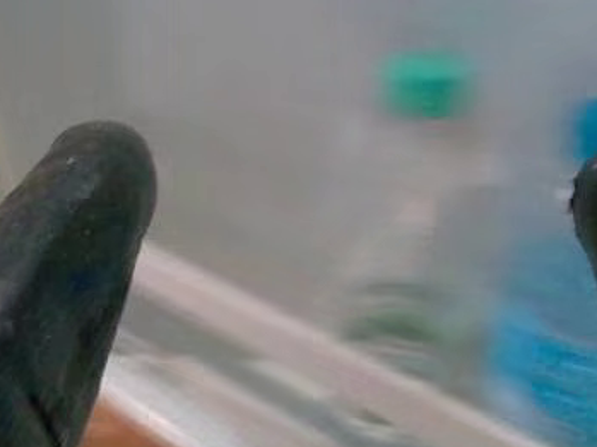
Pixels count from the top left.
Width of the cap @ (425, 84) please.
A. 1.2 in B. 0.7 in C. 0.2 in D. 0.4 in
A. 1.2 in

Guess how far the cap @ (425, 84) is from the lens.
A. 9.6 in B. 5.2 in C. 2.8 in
A. 9.6 in

